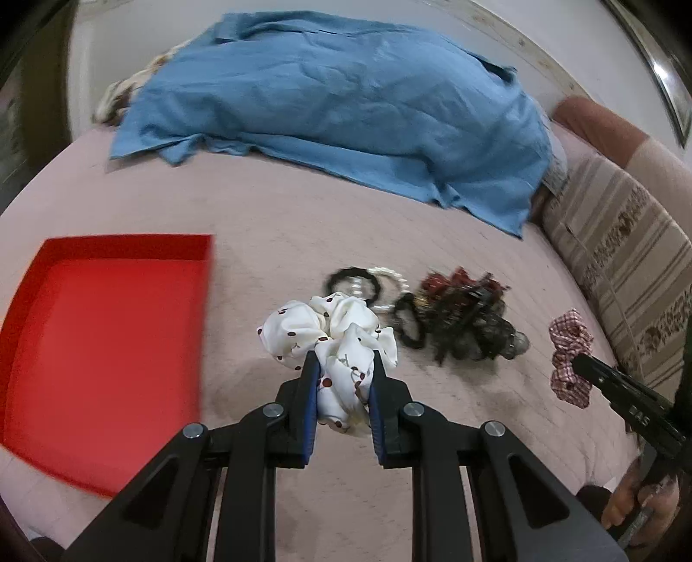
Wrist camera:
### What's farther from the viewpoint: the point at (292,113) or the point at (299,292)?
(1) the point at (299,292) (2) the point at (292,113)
(2)

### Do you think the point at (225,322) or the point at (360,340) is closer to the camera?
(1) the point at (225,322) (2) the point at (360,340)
(2)

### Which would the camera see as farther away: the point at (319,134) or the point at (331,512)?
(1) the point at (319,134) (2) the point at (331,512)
(1)

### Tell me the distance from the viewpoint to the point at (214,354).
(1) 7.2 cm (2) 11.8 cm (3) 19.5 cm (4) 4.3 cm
(3)

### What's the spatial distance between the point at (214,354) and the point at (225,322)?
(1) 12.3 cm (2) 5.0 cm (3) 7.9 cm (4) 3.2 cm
(4)

